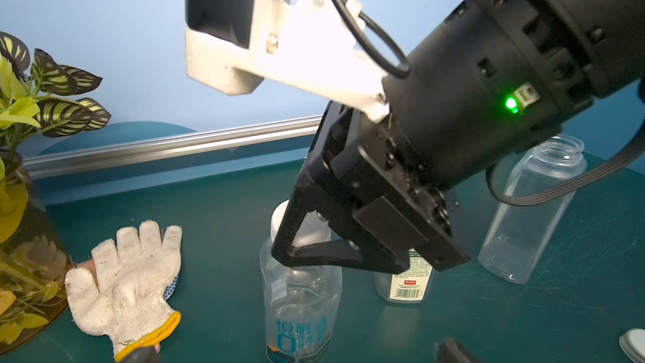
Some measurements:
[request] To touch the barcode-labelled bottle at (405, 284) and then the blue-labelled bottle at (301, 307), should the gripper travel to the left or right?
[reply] Left
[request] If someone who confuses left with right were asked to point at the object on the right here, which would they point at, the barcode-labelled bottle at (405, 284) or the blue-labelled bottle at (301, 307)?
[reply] The blue-labelled bottle
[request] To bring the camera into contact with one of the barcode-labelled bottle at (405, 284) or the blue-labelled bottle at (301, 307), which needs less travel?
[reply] The blue-labelled bottle
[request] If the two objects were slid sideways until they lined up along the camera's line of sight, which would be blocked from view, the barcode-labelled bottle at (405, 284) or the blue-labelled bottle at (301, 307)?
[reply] The barcode-labelled bottle
